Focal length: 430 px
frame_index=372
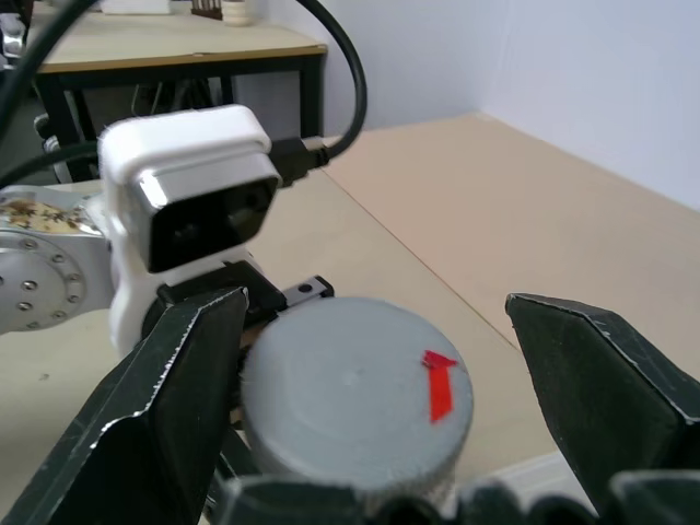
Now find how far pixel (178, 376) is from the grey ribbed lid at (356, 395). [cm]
3.4 cm
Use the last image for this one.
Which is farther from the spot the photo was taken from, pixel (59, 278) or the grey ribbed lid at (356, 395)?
pixel (59, 278)
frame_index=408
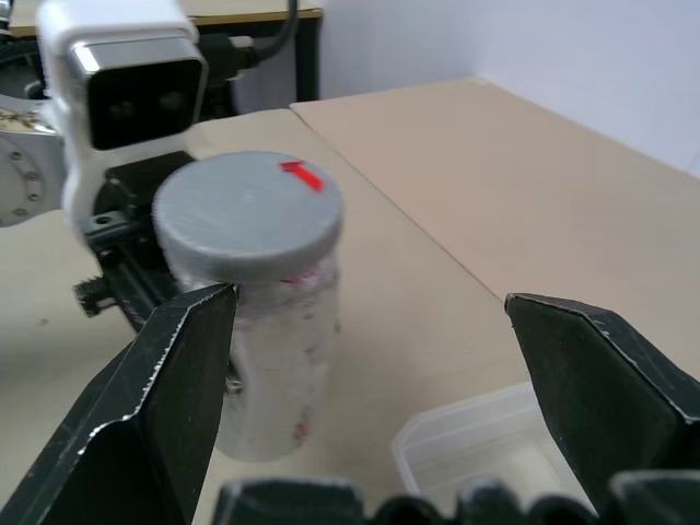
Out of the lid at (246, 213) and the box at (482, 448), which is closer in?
the lid
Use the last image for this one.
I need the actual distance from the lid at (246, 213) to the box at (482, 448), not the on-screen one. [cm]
22.4 cm
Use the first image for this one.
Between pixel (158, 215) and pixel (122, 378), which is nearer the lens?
pixel (122, 378)
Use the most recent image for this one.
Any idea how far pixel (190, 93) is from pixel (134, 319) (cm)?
8.5 cm
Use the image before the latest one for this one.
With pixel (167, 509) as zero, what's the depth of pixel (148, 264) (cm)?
6.8 cm
